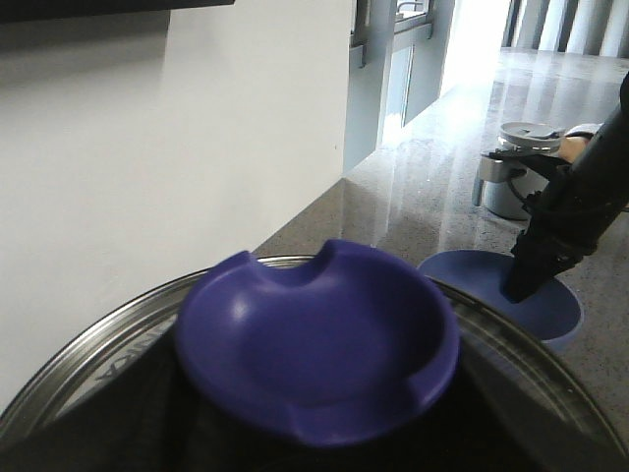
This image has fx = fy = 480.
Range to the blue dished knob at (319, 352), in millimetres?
about 112mm

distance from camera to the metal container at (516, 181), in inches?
about 27.4in

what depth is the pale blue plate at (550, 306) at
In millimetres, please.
about 484mm

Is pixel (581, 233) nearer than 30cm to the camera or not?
no

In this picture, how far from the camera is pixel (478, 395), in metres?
about 0.100m

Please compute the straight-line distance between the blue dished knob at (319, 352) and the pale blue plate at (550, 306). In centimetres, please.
about 44.3cm

